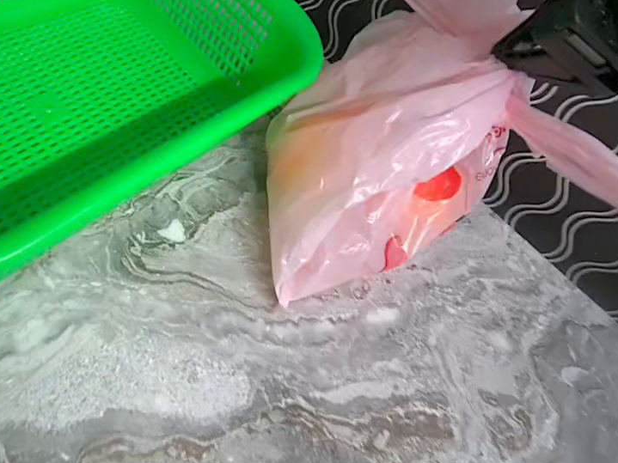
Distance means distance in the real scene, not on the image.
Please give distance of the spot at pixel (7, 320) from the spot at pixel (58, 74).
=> 0.213 m.
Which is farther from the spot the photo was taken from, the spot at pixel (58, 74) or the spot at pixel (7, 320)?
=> The spot at pixel (58, 74).
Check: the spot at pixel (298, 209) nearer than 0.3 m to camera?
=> Nope.
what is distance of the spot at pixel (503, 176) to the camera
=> 0.657 m.
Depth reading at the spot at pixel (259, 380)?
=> 0.396 m.
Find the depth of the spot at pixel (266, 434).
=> 0.378 m.
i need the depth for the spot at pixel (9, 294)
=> 0.346 m.
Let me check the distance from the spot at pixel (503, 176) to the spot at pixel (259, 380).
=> 0.382 m.
